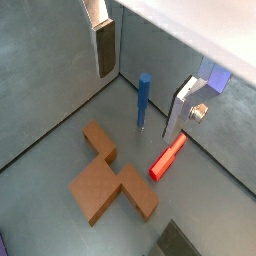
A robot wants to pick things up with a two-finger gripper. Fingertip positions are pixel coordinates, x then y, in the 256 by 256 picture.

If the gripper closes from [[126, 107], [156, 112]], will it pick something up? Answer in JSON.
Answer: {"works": false, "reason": "misses"}

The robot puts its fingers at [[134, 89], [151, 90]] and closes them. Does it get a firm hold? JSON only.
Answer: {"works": true}

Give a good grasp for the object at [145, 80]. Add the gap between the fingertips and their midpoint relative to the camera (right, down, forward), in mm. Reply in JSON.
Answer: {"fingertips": [[132, 93], [153, 94]], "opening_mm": 42, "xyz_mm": [37, -53, 314]}

